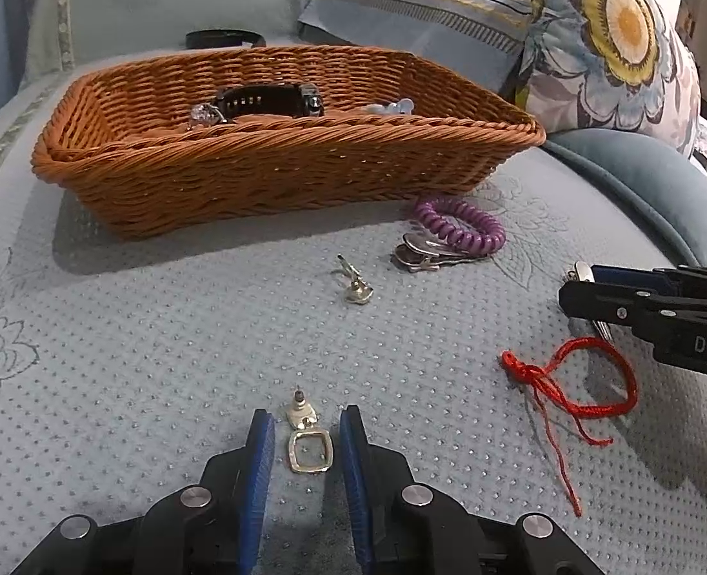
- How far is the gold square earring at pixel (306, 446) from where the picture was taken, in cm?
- 12.0 centimetres
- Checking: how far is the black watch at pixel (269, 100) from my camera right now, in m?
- 0.219 metres
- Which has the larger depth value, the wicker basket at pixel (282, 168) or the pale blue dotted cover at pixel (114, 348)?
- The wicker basket
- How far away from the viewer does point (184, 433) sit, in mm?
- 115 millimetres
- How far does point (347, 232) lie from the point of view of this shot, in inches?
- 8.2 inches
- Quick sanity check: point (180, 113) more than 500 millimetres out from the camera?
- No
